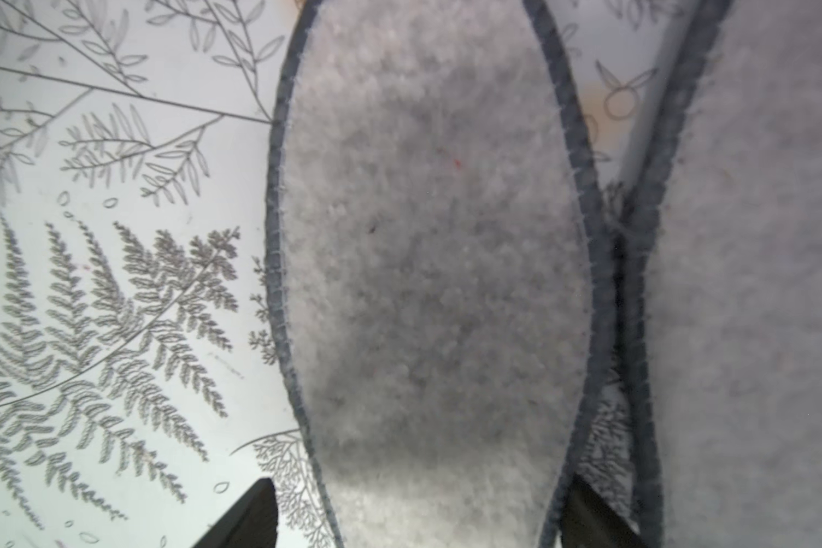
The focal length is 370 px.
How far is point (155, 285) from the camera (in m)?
0.108
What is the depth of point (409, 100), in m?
0.077
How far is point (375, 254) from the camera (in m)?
0.087
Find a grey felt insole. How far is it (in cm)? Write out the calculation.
Pixel: (432, 270)
Endpoints: (280, 285), (609, 285)
Apparent size = 609 - 280 = 329 px
Real size ~ 7.8 cm
Depth = focal length * real size / apparent size = 370 * 7.8 / 329 = 8.8 cm
